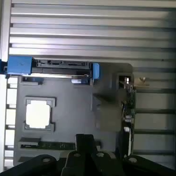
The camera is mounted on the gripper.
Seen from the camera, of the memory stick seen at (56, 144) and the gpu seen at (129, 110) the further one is the memory stick.
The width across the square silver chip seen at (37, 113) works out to 4.6 centimetres.
